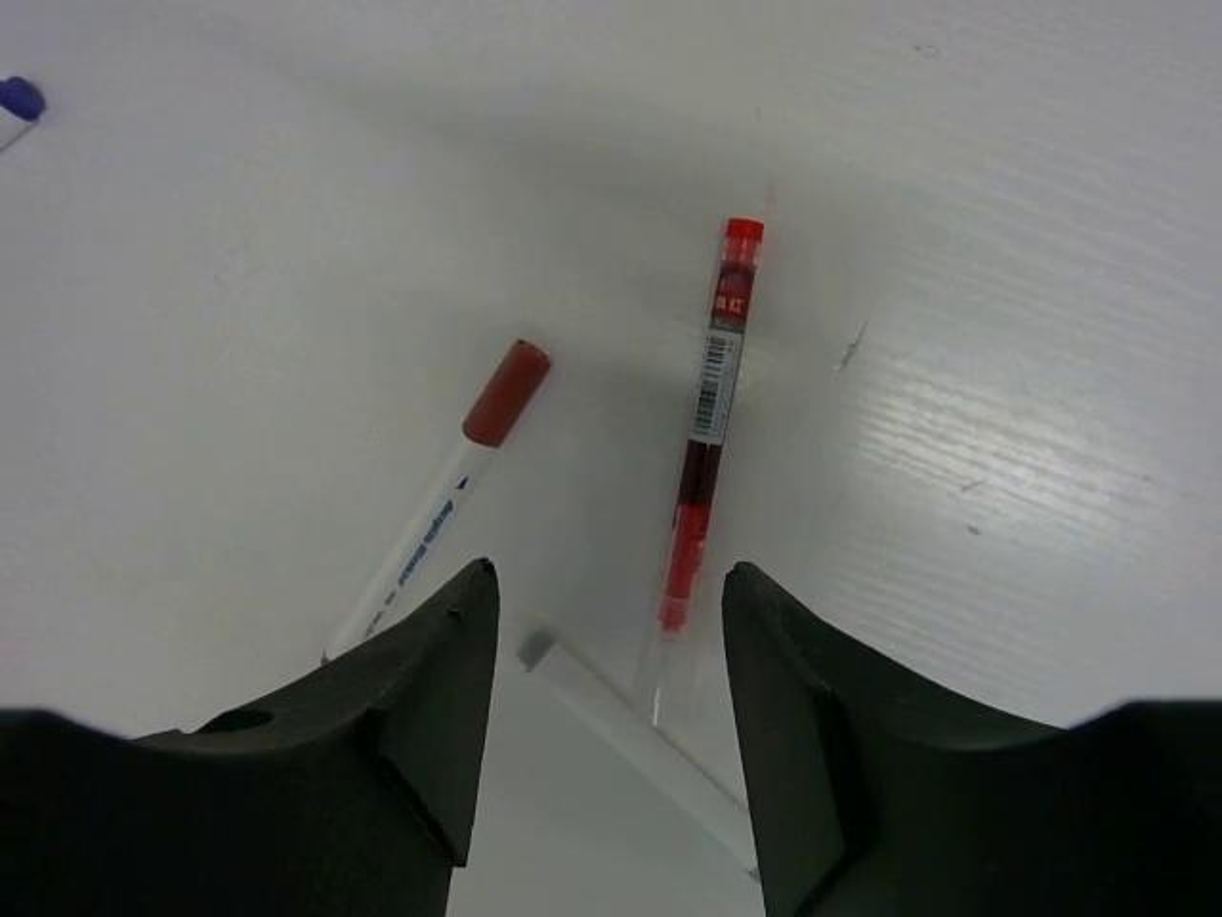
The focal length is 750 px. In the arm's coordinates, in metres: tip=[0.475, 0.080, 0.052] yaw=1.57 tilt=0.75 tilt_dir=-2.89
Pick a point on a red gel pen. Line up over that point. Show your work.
Red gel pen: pixel (703, 409)
Going straight down, the gripper lands at: (665, 513)
Error right in the picture ~ 0.011 m
Error up in the picture ~ 0.029 m
Picture right, in the arm's axes = (cos(yaw), sin(yaw)) = (cos(1.57), sin(1.57)) = (0.001, 1.000)
Picture up, in the arm's axes = (-sin(yaw), cos(yaw)) = (-1.000, 0.001)
Move = error right * picture right + error up * picture up = 0.011 * (0.001, 1.000) + 0.029 * (-1.000, 0.001) = (-0.029, 0.011) m
Target = tip + move = (0.475, 0.080) + (-0.029, 0.011) = (0.446, 0.091) m
Length of the move = sqrt((-0.029)**2 + 0.011**2) = 0.031 m
Lined up already (within 0.02 m)? 0.031 >= 0.02, so no
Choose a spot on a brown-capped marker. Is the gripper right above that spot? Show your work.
Brown-capped marker: pixel (428, 524)
Going straight down, the gripper lands at: (665, 513)
Error right in the picture ~ -0.071 m
Error up in the picture ~ -0.006 m
Picture right, in the arm's axes = (cos(yaw), sin(yaw)) = (cos(1.57), sin(1.57)) = (0.001, 1.000)
Picture up, in the arm's axes = (-sin(yaw), cos(yaw)) = (-1.000, 0.001)
Move = error right * picture right + error up * picture up = -0.071 * (0.001, 1.000) + (-0.006) * (-1.000, 0.001) = (0.006, -0.071) m
Target = tip + move = (0.475, 0.080) + (0.006, -0.071) = (0.481, 0.009) m
Length of the move = sqrt(0.006**2 + (-0.071)**2) = 0.071 m
Lined up (within 0.02 m)? 0.071 >= 0.02, so no
